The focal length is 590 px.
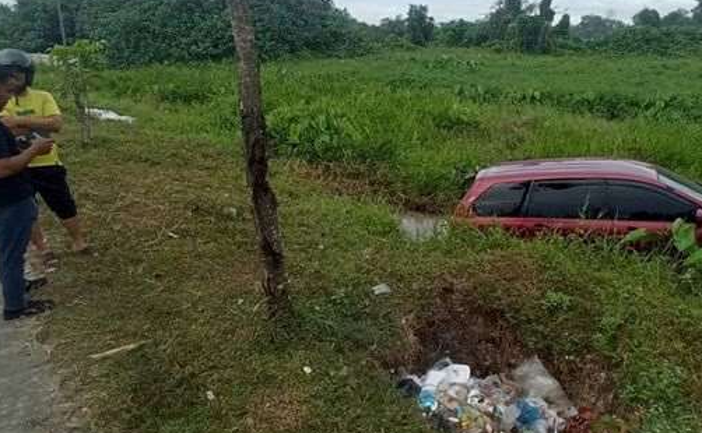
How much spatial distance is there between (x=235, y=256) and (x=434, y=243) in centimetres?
177

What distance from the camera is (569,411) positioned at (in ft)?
11.3

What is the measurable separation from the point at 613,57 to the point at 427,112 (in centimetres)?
2411

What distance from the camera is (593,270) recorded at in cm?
453

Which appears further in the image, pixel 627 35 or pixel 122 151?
pixel 627 35

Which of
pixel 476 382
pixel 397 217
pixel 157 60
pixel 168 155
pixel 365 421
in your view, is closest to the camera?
pixel 365 421

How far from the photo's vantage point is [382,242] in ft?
18.5

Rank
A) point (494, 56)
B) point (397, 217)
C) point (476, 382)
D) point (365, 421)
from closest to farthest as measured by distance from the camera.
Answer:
point (365, 421)
point (476, 382)
point (397, 217)
point (494, 56)

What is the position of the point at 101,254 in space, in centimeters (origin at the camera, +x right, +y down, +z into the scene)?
(-214, 33, 536)

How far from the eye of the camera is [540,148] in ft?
30.7

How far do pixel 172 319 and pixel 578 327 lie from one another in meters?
2.73

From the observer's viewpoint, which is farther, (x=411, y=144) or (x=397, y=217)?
(x=411, y=144)

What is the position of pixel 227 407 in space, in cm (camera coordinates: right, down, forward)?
(-65, 101, 325)

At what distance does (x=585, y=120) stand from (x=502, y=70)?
43.4 ft

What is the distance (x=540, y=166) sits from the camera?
5908mm

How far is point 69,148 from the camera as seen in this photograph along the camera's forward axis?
9.44 meters

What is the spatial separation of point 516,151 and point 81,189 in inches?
249

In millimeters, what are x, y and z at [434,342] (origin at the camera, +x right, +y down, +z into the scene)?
(565, 850, 3970)

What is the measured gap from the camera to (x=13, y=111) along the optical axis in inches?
187

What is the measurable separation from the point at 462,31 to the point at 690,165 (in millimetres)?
37715

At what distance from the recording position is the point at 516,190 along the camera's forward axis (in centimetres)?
568

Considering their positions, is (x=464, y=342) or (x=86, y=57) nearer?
(x=464, y=342)

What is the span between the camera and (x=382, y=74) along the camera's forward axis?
69.8ft
